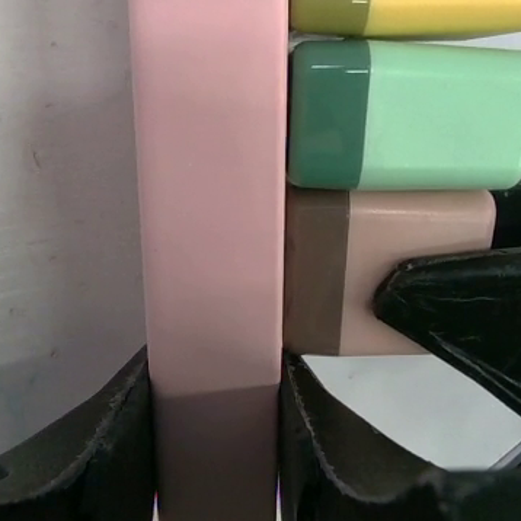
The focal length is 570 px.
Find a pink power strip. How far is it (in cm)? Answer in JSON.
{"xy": [207, 122], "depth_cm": 9.7}
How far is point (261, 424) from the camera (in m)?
0.116
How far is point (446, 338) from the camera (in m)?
0.119
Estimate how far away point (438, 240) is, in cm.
11.9
